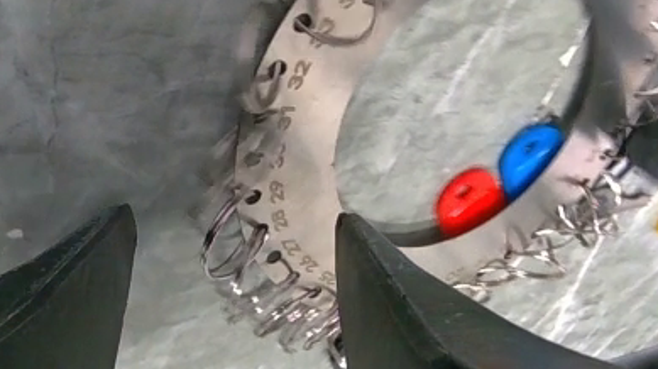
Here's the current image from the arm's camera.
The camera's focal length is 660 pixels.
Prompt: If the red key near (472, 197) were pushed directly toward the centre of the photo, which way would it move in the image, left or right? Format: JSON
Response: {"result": "left"}

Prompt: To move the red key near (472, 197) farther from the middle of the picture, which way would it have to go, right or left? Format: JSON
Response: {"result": "right"}

